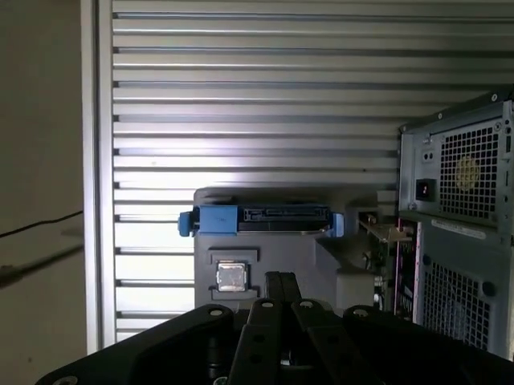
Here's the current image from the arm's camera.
Can I get the width of the square silver processor chip in centimetres?
3.4
